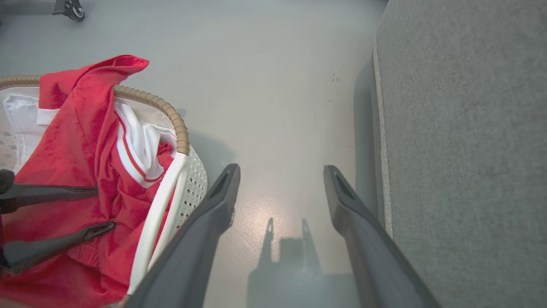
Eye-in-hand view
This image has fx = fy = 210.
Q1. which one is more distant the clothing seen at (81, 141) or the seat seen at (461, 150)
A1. the clothing

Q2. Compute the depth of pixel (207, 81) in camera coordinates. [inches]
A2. roughly 15.8 in

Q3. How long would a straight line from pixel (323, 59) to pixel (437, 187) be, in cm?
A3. roughly 34.9 cm

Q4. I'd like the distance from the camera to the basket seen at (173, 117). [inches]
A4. roughly 8.0 in

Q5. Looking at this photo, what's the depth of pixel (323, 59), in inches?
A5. roughly 16.5 in

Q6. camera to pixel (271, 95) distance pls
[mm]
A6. roughly 389 mm

